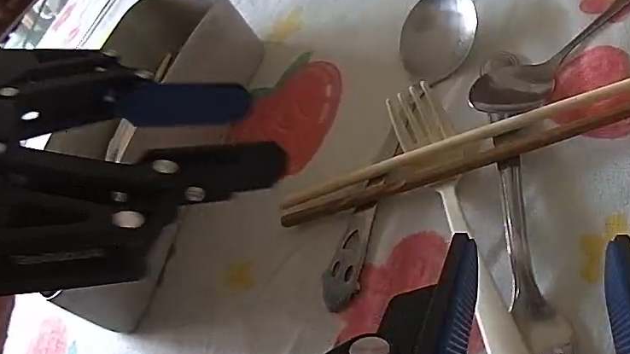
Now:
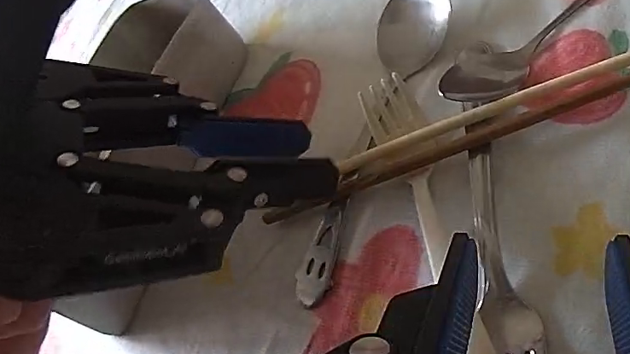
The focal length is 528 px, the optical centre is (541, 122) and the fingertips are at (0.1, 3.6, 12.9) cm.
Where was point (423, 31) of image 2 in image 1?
[451, 40]
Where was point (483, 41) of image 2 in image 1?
[509, 52]
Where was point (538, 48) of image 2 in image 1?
[563, 62]
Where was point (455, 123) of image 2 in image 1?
[483, 133]
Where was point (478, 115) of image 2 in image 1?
[505, 127]
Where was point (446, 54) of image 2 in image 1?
[473, 63]
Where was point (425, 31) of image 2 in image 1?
[452, 41]
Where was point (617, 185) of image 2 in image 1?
out of view
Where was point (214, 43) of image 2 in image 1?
[232, 40]
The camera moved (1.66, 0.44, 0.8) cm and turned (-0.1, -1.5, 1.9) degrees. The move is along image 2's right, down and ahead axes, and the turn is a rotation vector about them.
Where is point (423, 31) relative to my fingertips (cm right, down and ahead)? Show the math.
Same point in image 1: (451, 40)
Lens distortion: small
Without the rotation = (451, 40) rotated by (0.1, 1.5, -1.9) degrees = (462, 42)
Disparity in x = 462 - 423 = 39 px
Pixels from centre = 462 - 541 = -79 px
Depth = (focal length * move right - pixels from centre * move ahead) / disparity = (528 * 1.66 - (-79) * 0.8) / 39 = (876.48 - (-63.2)) / 39 = 939.68 / 39 = 24.1 cm
Right of the camera: about -5.5 cm
Down from the camera: about -4.3 cm
From the fingertips = (right, down, depth) - fingertips = (-5.5, -4.3, 24.1) - (0.1, 3.6, 12.9) = (-5.6, -7.9, 11.2) cm
Would closing now pinch that exact spot? no
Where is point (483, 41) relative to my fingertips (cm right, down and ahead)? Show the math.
Same point in image 1: (509, 52)
Lens distortion: small
Without the rotation = (509, 52) rotated by (0.1, 1.5, -1.9) degrees = (521, 52)
Disparity in x = 521 - 483 = 38 px
Pixels from centre = 521 - 541 = -20 px
Depth = (focal length * move right - pixels from centre * move ahead) / disparity = (528 * 1.66 - (-20) * 0.8) / 38 = (876.48 - (-16)) / 38 = 892.48 / 38 = 23.5 cm
Right of the camera = (x - centre x) * depth / focal length = (483 - 541) * 23.5 / 528 = -2.6 cm
Down from the camera = (y - centre y) * depth / focal length = (41 - 122) * 23.5 / 528 = -3.6 cm
From the fingertips = (right, down, depth) - fingertips = (-2.6, -3.6, 23.5) - (0.1, 3.6, 12.9) = (-2.7, -7.2, 10.6) cm
Would closing now pinch that exact spot? no
